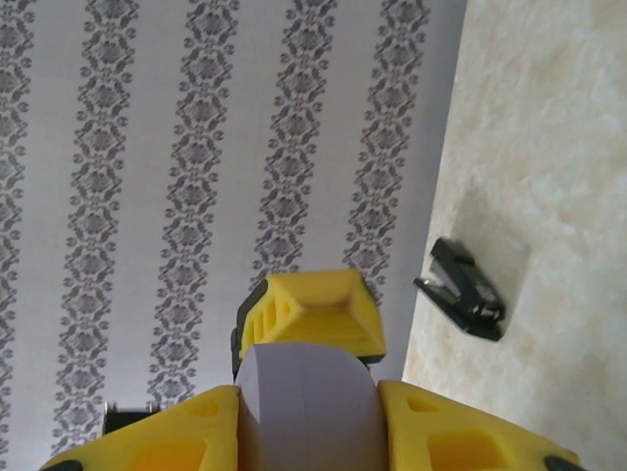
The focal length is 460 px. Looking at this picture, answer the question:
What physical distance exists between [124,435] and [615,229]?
0.330 m

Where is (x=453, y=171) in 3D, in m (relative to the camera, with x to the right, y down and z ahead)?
(0.177, -0.080, 0.585)

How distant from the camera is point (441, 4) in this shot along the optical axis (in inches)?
25.98

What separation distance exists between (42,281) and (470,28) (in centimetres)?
68.5

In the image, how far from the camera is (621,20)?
32.5 cm

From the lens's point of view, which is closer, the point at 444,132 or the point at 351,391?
the point at 351,391

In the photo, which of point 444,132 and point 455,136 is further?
point 444,132

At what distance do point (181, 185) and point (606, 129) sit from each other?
518 mm

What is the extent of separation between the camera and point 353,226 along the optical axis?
0.689m

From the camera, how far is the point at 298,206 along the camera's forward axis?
0.679m

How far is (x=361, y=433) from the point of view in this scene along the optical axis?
0.079m

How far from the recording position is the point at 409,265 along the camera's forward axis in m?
0.703

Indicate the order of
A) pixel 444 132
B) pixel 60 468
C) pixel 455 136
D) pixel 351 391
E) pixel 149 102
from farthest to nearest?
pixel 444 132 > pixel 149 102 > pixel 455 136 > pixel 351 391 > pixel 60 468

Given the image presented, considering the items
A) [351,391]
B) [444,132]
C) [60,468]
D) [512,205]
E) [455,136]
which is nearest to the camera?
[60,468]

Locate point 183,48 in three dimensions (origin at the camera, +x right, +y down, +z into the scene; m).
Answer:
(-0.182, -0.262, 0.634)

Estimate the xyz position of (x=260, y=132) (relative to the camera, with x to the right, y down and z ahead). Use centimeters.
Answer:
(-7.7, -14.9, 66.0)

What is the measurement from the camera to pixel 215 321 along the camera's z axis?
2.253 feet

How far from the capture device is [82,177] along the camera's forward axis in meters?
0.641

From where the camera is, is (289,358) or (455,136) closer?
(289,358)

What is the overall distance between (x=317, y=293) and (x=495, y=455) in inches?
3.29

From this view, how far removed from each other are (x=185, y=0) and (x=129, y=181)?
0.263 m

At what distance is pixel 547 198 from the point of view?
0.383 meters

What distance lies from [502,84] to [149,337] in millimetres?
577
